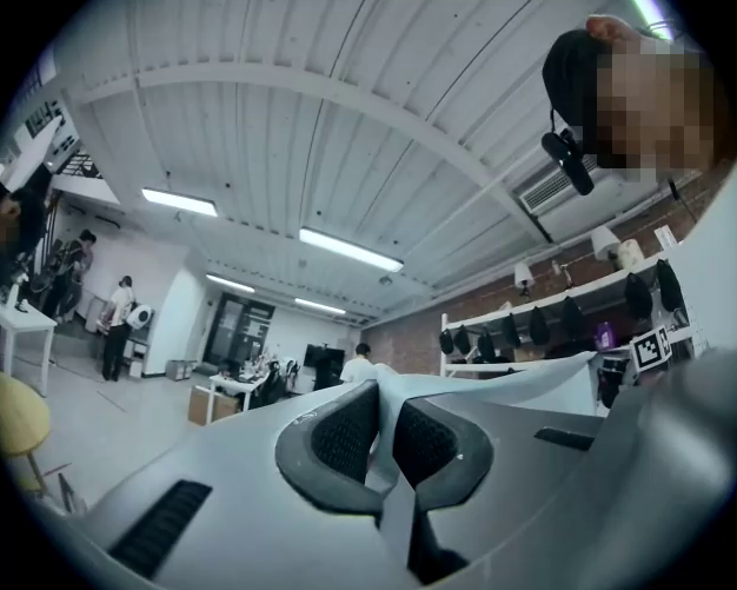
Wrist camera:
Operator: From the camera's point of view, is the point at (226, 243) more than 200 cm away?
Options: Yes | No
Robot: Yes
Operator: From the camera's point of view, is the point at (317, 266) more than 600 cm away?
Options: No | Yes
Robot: No
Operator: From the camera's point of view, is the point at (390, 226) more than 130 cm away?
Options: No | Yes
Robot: Yes
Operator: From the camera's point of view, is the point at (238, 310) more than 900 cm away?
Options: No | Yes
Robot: No
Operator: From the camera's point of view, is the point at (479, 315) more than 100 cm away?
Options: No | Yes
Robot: Yes
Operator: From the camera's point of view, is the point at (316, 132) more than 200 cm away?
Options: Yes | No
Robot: No
